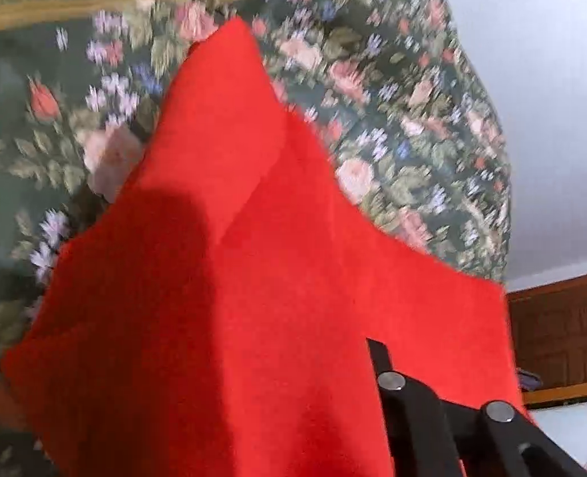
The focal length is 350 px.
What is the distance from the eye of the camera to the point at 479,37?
1042 millimetres

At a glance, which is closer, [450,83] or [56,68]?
[56,68]

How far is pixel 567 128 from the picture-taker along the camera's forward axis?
1153 mm

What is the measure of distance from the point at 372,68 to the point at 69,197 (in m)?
0.381

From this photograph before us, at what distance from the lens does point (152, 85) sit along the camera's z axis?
0.633 feet

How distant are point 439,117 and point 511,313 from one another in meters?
1.967

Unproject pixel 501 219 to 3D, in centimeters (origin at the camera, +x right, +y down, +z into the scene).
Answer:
(35.1, -3.0, 52.2)

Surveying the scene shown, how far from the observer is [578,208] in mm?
1443

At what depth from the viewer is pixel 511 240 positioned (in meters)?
1.812

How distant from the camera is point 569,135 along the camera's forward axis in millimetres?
1175

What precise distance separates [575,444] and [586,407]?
149 millimetres

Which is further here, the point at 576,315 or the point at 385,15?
the point at 576,315

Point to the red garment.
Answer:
(232,313)

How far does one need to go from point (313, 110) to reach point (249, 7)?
137 millimetres

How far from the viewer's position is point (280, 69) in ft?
0.916

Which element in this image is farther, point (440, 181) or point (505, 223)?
point (505, 223)

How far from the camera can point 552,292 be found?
1.771 meters

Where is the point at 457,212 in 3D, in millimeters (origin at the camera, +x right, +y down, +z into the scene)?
(173, -26, 342)
